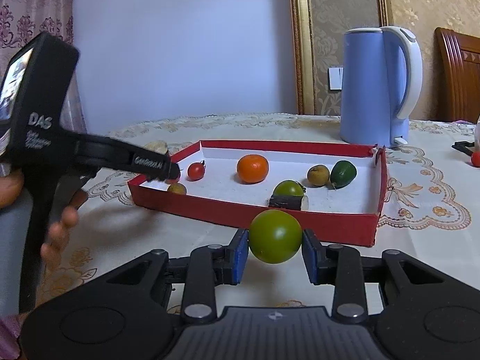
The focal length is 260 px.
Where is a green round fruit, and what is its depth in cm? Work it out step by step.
Location: (274, 233)
Edges: (275, 209), (275, 263)
Span in the image = 263 − 209 = 54 px
Physical span ≈ 3.0 cm
Distance = focal length × physical span / span in the image = 260 × 3.0 / 54 = 14.4 cm
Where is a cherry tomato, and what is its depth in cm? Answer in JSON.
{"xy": [195, 172], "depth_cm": 37.9}
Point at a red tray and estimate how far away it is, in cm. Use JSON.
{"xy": [224, 204], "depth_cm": 25.4}
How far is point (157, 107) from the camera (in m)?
1.158
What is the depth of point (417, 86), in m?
0.374
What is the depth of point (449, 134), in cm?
52.2
